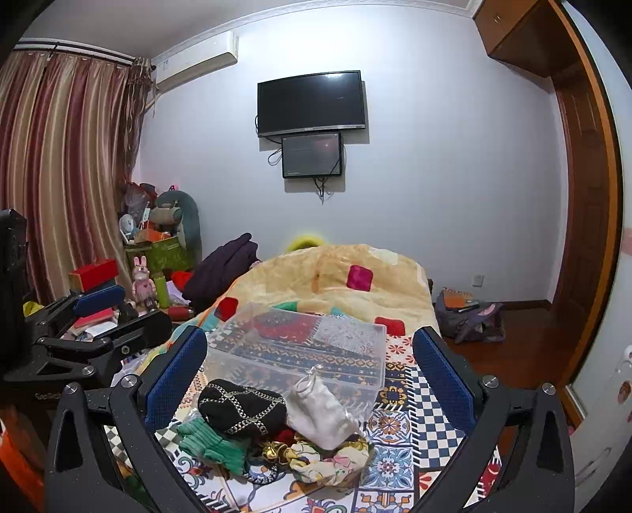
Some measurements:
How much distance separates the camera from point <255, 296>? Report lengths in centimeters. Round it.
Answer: 83 cm.
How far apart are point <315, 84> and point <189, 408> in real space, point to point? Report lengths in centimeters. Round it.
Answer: 175 cm.
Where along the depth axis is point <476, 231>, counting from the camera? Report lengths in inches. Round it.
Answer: 56 in.
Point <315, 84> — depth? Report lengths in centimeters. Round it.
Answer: 132 cm.
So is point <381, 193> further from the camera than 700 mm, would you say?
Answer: Yes.
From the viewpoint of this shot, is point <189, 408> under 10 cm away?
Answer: No.
